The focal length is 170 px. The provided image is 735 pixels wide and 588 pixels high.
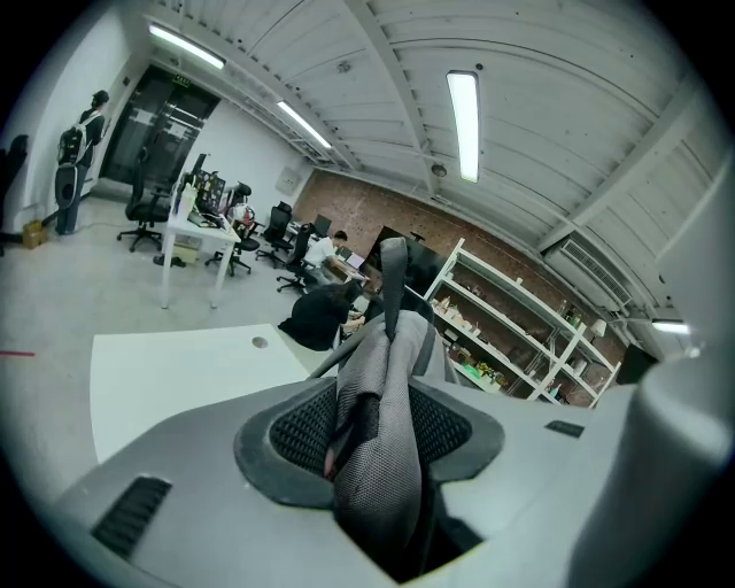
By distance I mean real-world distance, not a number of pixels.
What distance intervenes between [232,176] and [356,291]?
13.792 feet

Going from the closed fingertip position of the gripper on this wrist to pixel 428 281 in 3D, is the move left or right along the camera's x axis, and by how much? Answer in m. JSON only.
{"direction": "right", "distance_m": 0.903}

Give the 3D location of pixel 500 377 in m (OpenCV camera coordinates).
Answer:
(1.935, 1.220, 2.059)

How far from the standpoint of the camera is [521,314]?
7.384 ft

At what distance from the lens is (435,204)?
2827 millimetres

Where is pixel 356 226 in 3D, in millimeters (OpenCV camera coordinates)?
(-269, -1467, 3572)

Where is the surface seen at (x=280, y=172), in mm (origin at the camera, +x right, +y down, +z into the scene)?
(-2311, -3205, 3698)

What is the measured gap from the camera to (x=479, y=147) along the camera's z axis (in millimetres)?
1112

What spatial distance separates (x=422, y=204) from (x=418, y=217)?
0.281m

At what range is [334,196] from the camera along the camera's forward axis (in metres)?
3.898

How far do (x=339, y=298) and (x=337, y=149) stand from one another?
330.9 centimetres

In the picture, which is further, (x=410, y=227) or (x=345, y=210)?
(x=345, y=210)

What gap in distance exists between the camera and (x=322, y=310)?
174.3 centimetres

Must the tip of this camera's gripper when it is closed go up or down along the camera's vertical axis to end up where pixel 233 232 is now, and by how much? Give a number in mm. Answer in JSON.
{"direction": "up", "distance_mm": 639}

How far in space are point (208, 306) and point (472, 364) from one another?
343.6cm

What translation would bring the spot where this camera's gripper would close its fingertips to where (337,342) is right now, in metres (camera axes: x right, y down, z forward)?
(-0.378, 0.502, 1.835)

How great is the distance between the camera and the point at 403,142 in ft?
6.988

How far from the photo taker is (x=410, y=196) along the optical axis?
10.019 feet

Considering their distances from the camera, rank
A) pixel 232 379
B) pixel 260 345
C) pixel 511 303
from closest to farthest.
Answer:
pixel 232 379 < pixel 260 345 < pixel 511 303

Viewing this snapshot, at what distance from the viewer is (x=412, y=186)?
3.053 m

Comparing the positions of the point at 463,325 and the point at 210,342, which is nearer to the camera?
the point at 210,342

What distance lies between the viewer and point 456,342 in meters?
2.550

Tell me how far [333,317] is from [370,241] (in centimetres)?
212.9

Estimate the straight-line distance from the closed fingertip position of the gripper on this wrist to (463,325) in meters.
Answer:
2.464

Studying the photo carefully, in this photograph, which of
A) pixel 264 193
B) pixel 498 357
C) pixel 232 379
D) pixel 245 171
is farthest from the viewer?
pixel 264 193

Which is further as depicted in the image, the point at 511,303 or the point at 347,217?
the point at 347,217

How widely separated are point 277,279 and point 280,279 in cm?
6.2
